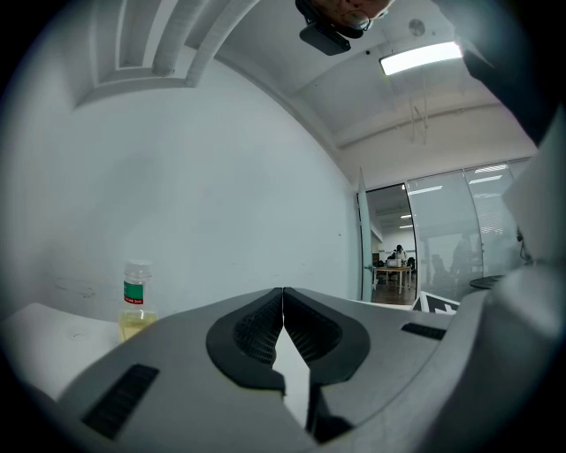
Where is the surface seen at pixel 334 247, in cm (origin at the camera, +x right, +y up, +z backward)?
(58.1, -25.8, -145.0)

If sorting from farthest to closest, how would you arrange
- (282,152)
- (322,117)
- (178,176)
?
(322,117)
(282,152)
(178,176)

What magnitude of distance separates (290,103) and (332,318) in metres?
2.24

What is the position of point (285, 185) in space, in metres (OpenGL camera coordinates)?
(0.012, 0.289, -0.960)

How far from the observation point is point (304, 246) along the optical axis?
103.5 cm

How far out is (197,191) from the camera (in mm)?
527

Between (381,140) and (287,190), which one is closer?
(287,190)

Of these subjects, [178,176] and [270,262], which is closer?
[178,176]

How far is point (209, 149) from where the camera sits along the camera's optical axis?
22.60 inches

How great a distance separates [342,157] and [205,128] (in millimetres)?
2946

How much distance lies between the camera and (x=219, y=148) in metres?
0.62

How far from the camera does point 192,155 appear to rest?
51.2 cm

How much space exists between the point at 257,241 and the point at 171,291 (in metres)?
0.47

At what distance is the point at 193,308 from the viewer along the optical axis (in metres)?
0.44

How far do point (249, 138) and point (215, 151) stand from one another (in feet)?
0.93

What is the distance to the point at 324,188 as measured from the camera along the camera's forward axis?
1.44 meters

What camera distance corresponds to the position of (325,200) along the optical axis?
142.6 centimetres

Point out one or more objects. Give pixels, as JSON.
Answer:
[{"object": "bottle", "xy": [134, 301]}]
